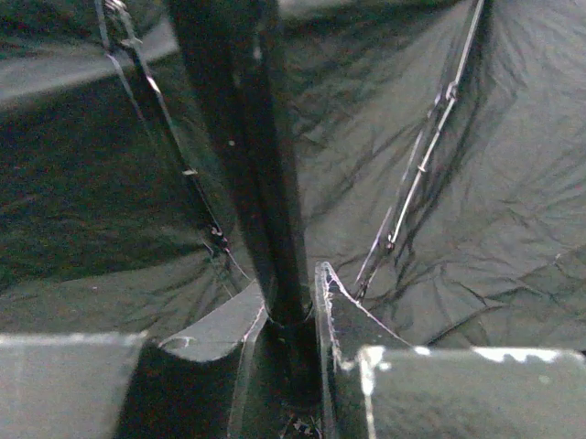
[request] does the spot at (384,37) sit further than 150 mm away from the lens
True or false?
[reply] true
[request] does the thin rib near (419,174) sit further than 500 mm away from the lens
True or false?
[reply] false
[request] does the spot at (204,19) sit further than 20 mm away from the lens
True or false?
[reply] true
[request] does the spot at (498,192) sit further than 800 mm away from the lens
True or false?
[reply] false
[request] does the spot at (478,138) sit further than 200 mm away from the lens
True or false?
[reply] true
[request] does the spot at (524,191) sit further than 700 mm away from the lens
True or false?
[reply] false
